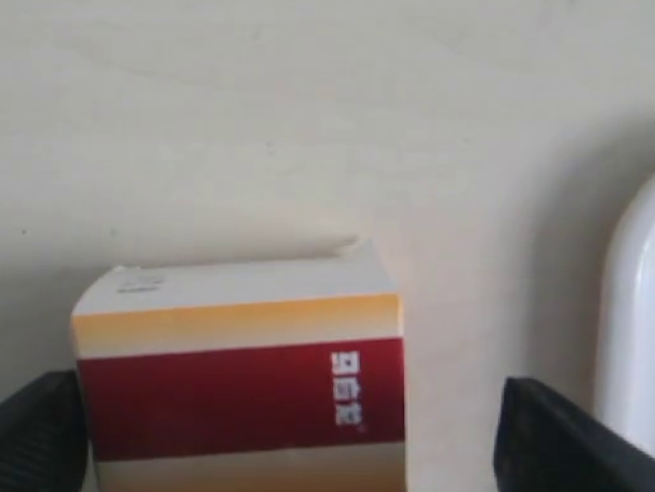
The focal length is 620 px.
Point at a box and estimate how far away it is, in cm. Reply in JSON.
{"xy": [242, 383], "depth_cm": 10.8}
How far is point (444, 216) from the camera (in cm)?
13.6
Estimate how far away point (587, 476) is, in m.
0.09
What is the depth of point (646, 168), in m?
0.13
